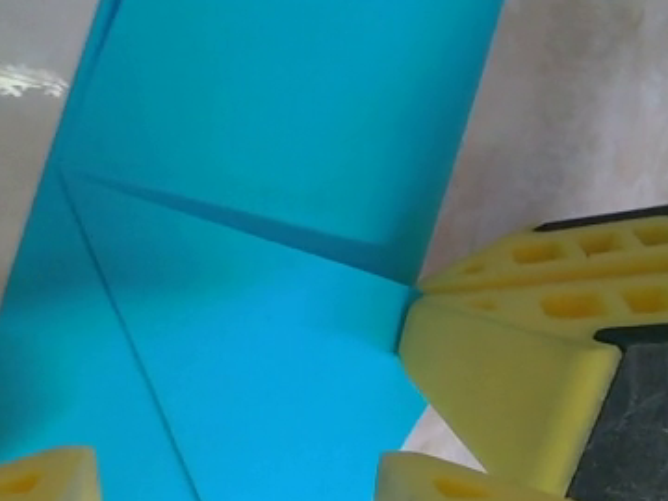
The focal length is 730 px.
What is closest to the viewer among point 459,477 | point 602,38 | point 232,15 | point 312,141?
point 459,477

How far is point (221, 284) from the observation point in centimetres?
12.0

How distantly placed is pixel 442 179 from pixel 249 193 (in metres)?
0.061

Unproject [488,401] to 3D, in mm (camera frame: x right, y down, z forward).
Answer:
(27, 27, 137)

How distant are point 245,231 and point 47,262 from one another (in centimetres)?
3.7

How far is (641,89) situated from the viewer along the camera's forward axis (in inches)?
10.04

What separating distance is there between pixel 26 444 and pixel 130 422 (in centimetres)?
1.8

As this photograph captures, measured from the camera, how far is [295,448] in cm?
15.0

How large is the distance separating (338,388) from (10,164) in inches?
3.61

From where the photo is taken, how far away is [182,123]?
0.105 meters

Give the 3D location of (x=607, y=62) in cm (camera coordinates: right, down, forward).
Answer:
(8.0, -5.6, 22.5)

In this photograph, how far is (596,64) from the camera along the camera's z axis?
0.220 metres

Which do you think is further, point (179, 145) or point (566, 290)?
point (566, 290)

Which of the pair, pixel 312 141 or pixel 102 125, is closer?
pixel 102 125

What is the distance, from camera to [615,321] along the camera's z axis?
0.418ft

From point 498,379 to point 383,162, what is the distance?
1.82 inches

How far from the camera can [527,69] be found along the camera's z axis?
18.7 centimetres

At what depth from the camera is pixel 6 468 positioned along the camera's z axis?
8.0cm

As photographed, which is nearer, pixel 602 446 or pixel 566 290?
pixel 602 446

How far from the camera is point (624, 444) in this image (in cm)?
11.7

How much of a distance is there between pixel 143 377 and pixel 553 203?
0.484 ft

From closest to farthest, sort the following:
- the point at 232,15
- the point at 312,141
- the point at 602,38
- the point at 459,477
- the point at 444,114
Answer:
the point at 459,477 < the point at 232,15 < the point at 312,141 < the point at 444,114 < the point at 602,38

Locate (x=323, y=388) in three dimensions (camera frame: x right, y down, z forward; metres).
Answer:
(-0.002, 0.028, 0.153)
